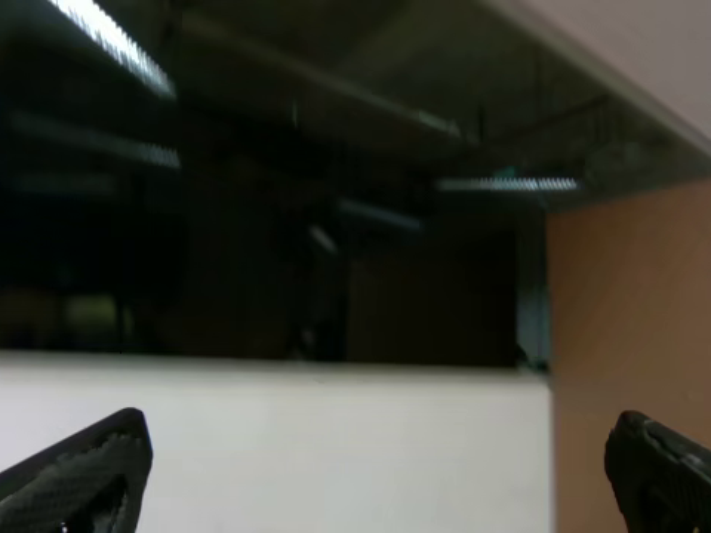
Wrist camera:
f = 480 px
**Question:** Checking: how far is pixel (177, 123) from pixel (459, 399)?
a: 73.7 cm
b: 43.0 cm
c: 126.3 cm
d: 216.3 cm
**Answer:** a

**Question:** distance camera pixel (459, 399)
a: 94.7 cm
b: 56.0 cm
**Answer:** a

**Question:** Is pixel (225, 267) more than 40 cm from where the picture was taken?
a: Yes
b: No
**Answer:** a

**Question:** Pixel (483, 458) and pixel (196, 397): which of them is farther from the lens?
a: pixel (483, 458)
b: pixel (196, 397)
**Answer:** a

